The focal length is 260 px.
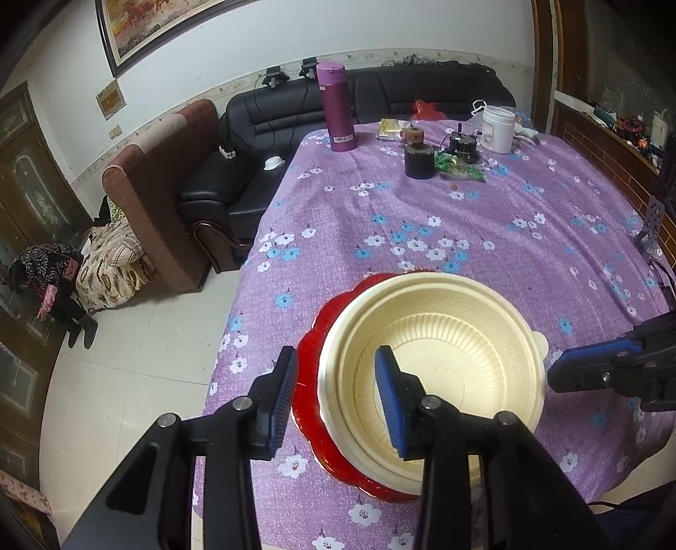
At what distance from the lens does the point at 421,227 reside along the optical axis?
14.29 inches

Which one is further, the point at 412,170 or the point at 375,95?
the point at 375,95

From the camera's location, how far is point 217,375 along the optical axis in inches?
10.11

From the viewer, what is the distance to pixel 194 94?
1.299 metres

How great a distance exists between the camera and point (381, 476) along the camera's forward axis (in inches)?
4.17

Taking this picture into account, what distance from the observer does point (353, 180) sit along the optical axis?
467mm

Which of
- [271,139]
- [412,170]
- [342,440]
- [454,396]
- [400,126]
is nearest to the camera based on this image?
[342,440]

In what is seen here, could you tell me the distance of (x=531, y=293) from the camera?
263 millimetres

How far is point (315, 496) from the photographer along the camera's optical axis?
16.8 cm

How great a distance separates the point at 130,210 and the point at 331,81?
1.087 meters

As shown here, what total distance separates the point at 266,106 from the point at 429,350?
5.307ft

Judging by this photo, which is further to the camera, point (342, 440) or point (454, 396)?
point (454, 396)

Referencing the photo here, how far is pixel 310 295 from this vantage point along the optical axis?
302 mm

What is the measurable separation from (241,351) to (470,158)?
1.799ft

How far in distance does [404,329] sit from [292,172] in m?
0.458

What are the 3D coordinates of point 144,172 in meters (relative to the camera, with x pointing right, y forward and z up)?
(-0.897, 0.876, 0.520)

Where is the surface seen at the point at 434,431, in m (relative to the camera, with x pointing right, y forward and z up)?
(0.029, 0.066, -0.044)

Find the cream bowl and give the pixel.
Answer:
(435,360)

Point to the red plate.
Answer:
(313, 351)
